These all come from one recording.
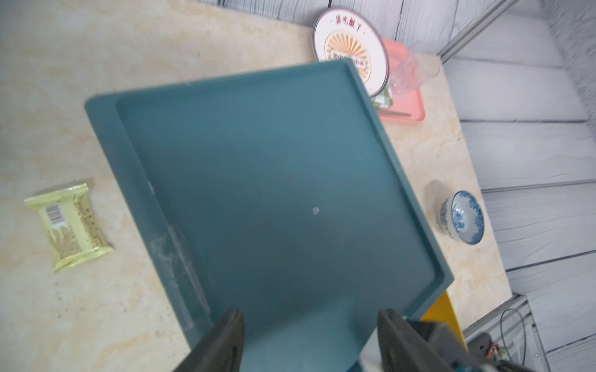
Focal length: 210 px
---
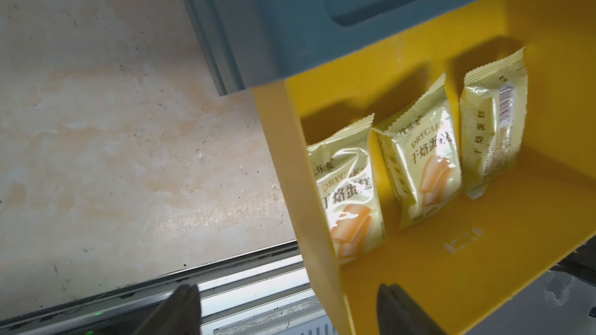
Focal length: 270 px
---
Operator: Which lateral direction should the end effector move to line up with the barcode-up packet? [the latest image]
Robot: right
